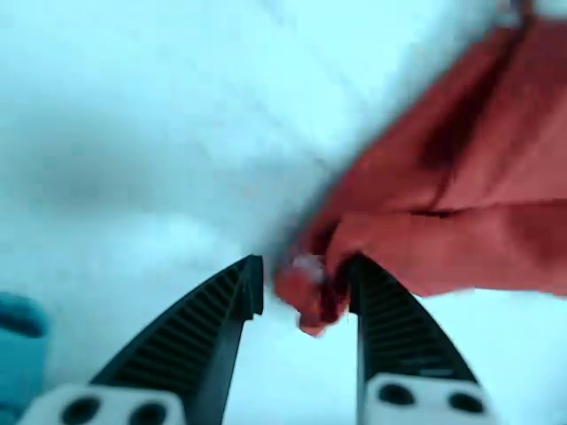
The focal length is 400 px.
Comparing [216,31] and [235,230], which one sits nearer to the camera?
[216,31]

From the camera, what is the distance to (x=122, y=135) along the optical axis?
121mm

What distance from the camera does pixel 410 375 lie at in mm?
80

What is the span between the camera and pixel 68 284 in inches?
6.15

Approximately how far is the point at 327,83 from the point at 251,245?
0.214 ft

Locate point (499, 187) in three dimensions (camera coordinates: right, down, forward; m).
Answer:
(0.075, -0.007, 0.136)

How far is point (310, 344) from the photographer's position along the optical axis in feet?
0.62

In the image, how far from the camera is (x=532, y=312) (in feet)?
0.61

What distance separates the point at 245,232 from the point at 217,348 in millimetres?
59

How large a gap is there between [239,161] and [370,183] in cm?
4.5

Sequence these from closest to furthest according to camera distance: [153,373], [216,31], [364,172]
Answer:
[153,373]
[216,31]
[364,172]

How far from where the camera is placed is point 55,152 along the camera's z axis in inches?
4.84

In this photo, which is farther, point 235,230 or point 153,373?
point 235,230

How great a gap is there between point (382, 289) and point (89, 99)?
0.320ft

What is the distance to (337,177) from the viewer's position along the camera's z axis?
13.6 cm

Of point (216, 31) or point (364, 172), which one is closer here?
point (216, 31)

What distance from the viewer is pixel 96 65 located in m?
0.11

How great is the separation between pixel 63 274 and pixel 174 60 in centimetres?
9.4

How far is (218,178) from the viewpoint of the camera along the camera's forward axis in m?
0.13

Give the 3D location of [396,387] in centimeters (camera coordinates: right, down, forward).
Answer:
(2.3, 3.4, 7.6)

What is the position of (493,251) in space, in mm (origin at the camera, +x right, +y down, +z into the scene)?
(82, 16, 152)

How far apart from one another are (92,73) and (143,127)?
0.02 meters

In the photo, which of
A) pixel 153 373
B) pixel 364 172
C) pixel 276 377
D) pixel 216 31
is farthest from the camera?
pixel 276 377
